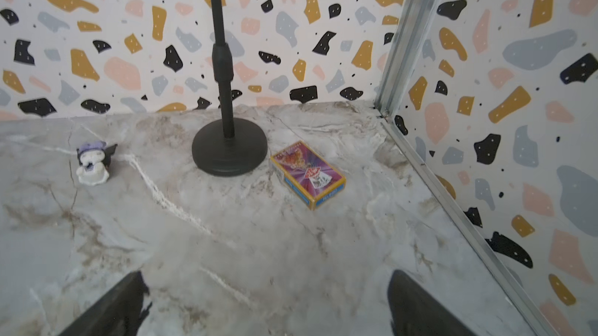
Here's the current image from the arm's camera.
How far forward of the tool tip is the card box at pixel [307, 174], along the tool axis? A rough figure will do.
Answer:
21 cm
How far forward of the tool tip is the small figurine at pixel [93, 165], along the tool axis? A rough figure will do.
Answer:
21 cm
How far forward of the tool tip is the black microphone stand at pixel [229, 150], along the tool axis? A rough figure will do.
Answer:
25 cm
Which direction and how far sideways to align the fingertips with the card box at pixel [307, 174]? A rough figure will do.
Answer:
6 cm to the right
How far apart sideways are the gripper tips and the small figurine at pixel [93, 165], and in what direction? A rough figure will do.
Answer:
22 cm to the left
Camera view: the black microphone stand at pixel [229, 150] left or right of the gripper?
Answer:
Left
